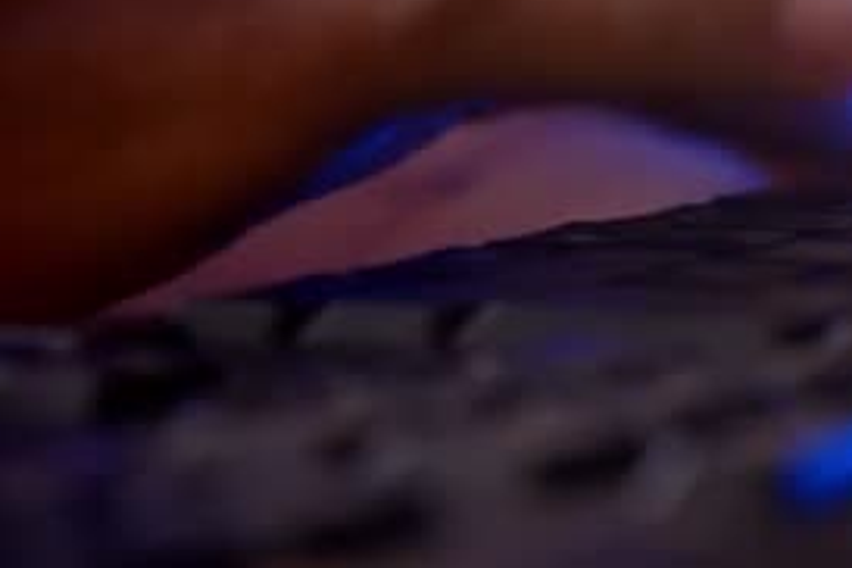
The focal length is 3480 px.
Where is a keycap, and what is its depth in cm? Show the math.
Pixel: (372, 329)
Edges: (298, 329), (441, 326)
Span in the image = √((441 − 298)² + (329 − 326)²) = 143 px
Actual span ≈ 1.5 cm
Depth = focal length × actual span ÷ span in the image = 3480 × 1.5 ÷ 143 = 36.5 cm
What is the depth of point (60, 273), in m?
0.441
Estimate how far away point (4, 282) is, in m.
0.441
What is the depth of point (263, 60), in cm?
42.9
